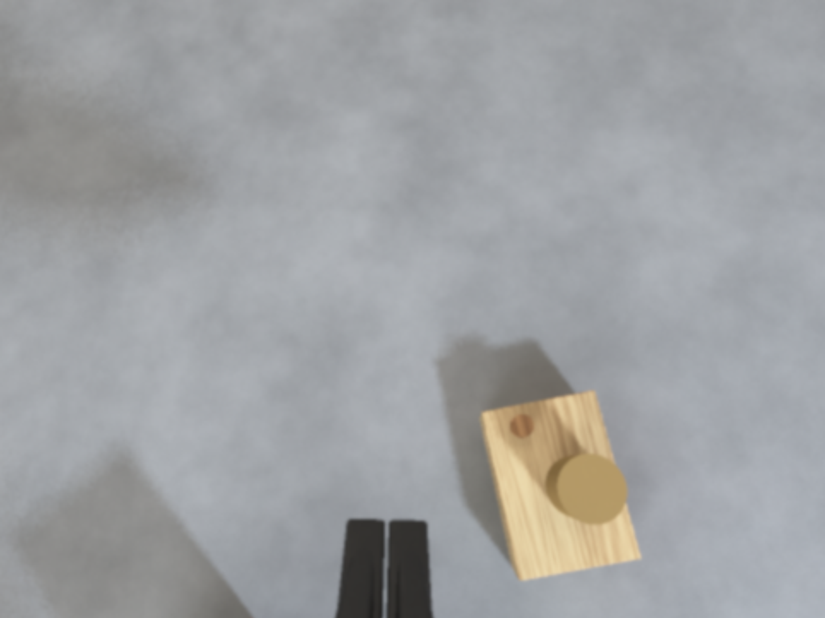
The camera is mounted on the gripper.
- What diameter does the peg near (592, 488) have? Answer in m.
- approximately 0.028 meters
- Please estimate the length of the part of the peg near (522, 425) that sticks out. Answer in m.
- approximately 0.009 meters
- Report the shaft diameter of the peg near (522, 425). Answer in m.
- approximately 0.011 meters
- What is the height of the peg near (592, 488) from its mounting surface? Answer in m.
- approximately 0.036 meters
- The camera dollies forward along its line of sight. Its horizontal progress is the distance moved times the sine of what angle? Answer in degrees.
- approximately 15 degrees
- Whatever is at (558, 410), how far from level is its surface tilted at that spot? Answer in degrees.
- approximately 0 degrees
